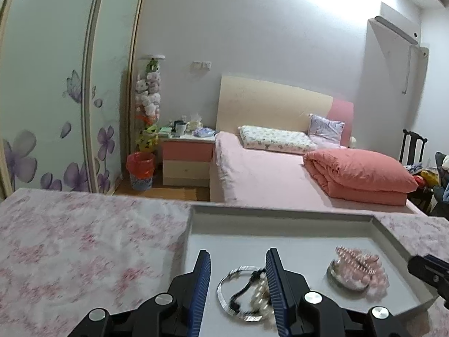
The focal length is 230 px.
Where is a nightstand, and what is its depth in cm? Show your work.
Pixel: (187, 155)
Edge pixels: (186, 185), (188, 134)
Apparent span = √((188 − 186)² + (185 − 134)²) = 51 px
True span ≈ 46.2 cm
Distance from the camera = focal length × true span / apparent span = 230 × 46.2 / 51 = 208.4 cm
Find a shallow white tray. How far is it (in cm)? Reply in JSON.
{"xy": [238, 236], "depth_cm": 32.0}
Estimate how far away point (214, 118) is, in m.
2.112
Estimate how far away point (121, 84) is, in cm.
161.0
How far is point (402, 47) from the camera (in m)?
1.861
